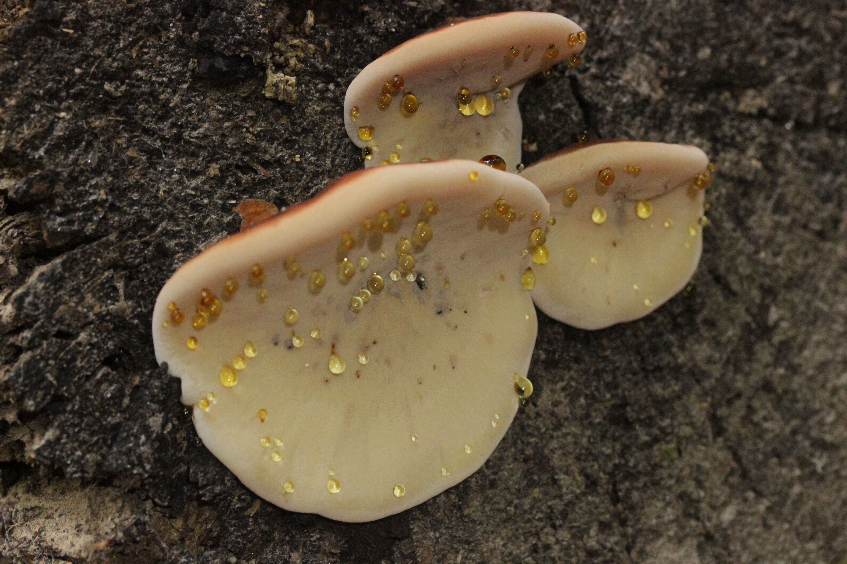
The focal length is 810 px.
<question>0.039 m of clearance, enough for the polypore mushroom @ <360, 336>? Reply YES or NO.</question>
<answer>NO</answer>
